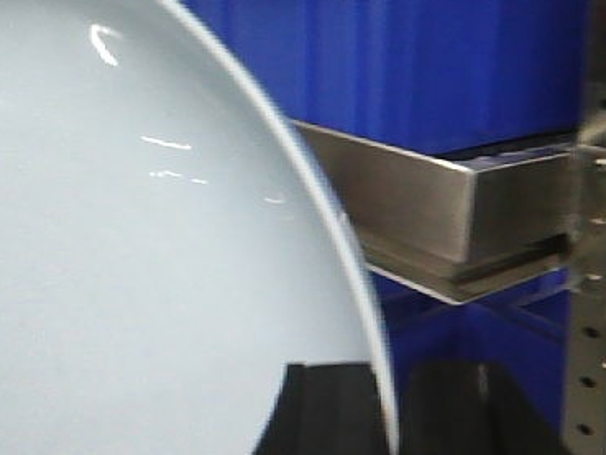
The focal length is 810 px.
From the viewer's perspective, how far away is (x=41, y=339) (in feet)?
0.568

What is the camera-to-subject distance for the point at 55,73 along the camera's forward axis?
0.167 metres

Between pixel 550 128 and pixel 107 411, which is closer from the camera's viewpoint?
pixel 107 411

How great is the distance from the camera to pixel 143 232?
16.3 cm

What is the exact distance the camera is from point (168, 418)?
0.535 feet

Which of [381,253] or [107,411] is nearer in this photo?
[107,411]

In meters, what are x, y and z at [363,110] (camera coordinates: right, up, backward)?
(0.049, 0.095, -0.655)

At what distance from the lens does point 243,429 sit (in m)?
0.157

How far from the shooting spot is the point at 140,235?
0.163 metres

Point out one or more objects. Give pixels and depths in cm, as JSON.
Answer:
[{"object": "white plate", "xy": [56, 275], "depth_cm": 17.1}]

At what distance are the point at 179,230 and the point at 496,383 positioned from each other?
0.075 m

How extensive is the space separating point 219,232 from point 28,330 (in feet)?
0.158

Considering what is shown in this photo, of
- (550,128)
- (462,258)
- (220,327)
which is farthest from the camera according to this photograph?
(550,128)

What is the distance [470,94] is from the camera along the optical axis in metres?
0.683

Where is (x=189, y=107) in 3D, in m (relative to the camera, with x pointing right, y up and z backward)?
(-0.021, 0.023, -0.155)

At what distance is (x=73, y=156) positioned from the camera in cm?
16.8

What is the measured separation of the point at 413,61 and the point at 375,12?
0.049 meters
